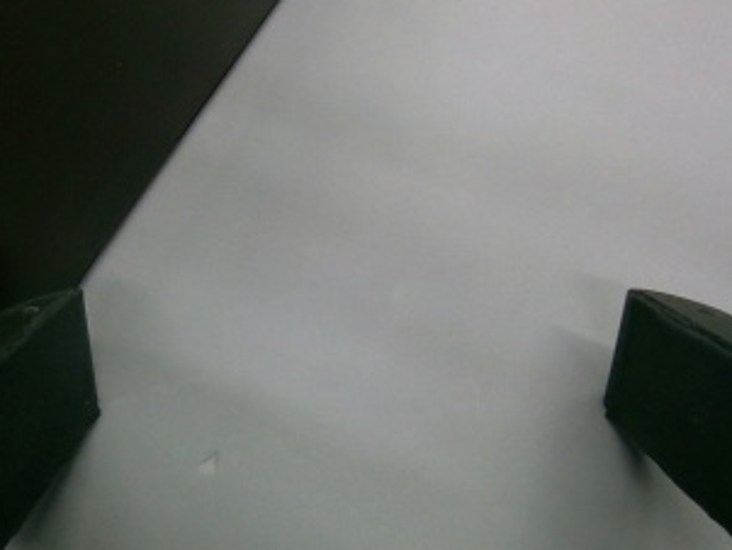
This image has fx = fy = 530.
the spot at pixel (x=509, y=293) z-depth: 13cm
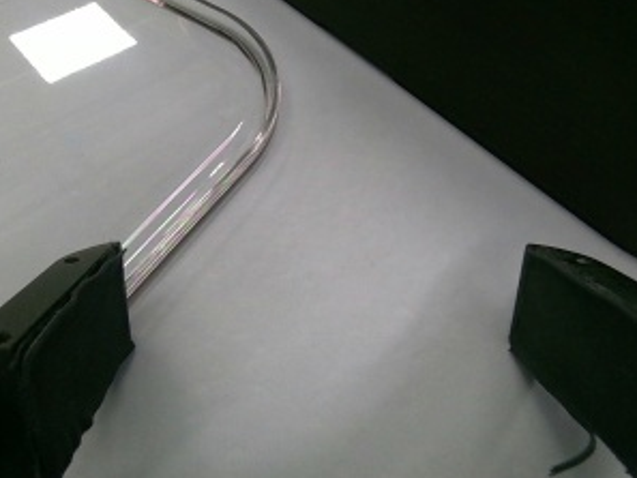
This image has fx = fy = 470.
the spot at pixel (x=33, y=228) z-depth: 11cm
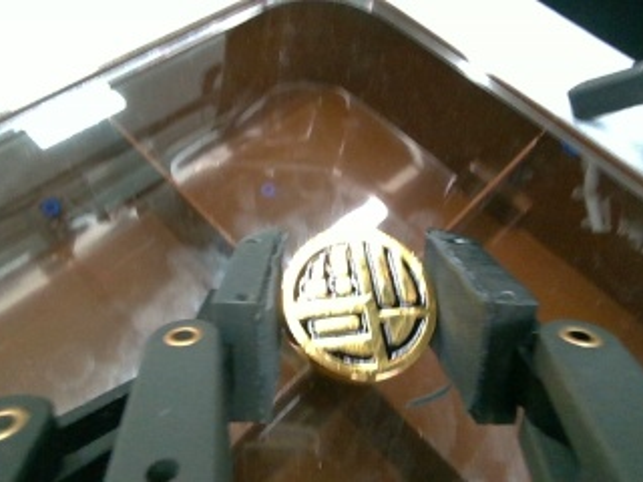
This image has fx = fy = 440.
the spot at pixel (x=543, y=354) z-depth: 7cm
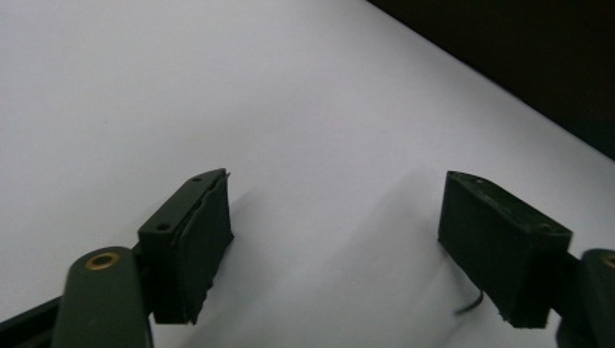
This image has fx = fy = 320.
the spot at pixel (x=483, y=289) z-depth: 7cm
